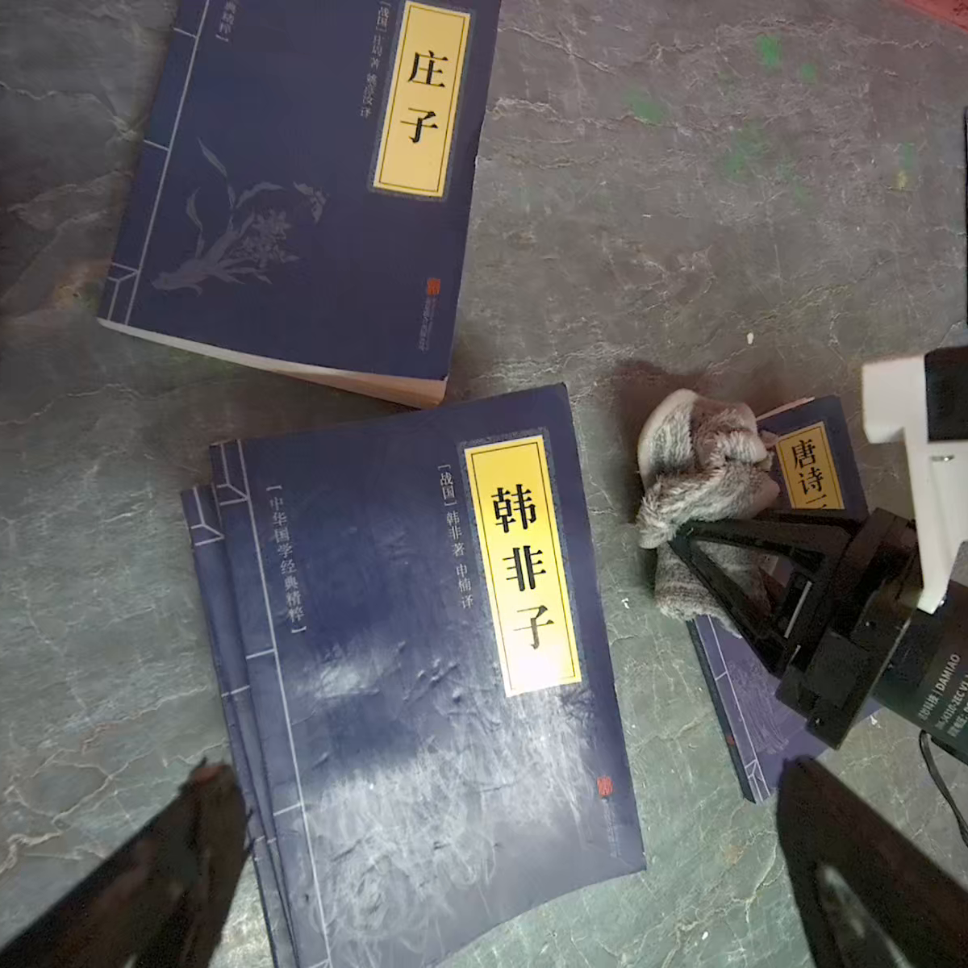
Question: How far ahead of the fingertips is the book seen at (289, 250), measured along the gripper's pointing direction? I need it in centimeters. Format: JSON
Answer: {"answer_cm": 17.7}

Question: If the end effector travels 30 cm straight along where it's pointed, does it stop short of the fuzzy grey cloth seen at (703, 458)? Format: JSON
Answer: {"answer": false}

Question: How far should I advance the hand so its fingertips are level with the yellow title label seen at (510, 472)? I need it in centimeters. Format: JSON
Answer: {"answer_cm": 12.0}

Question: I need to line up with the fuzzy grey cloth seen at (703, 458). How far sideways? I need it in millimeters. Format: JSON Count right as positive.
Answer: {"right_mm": 94}

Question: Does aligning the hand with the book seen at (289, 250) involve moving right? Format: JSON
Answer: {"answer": false}

